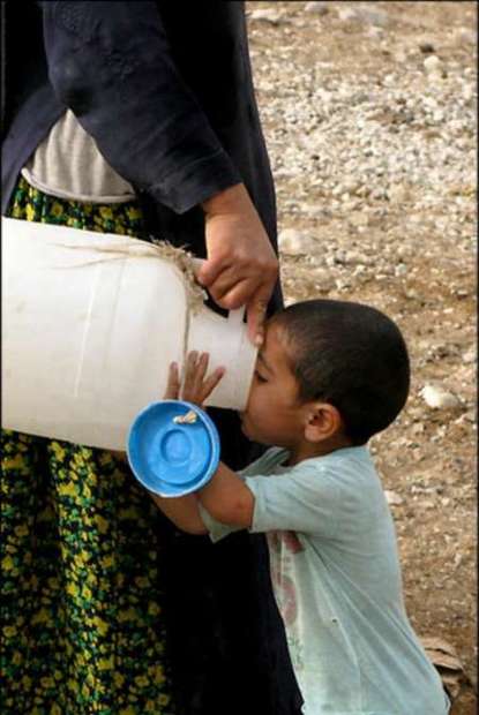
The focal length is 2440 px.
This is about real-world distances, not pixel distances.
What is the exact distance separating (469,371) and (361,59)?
4.02m

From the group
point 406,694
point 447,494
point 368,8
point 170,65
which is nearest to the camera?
point 170,65

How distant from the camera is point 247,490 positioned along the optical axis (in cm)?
314

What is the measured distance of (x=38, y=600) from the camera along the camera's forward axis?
11.9 feet

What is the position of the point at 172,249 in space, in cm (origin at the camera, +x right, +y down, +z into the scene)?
(-8, -14, 308)

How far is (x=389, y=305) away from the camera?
7.45 m

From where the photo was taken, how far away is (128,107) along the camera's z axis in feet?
9.72

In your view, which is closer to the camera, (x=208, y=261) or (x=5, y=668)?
(x=208, y=261)

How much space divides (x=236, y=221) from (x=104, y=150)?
0.19m

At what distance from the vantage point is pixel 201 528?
10.7 feet

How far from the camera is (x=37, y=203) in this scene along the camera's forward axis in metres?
3.27

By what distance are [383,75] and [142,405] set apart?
24.9 ft

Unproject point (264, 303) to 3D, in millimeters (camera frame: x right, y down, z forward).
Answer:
(33, -69, 3151)

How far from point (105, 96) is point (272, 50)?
7781 mm

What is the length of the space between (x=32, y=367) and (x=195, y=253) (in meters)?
0.52

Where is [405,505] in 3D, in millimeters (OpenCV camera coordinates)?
(409, 365, 5998)

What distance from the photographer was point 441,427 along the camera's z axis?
21.5 feet

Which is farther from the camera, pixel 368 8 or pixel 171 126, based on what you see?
pixel 368 8

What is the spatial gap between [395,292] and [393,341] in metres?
4.38

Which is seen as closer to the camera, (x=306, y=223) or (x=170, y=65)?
(x=170, y=65)

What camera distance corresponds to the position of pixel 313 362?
3.19 m

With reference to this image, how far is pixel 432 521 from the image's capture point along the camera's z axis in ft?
19.5

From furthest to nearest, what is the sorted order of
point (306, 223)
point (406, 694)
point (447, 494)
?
point (306, 223), point (447, 494), point (406, 694)
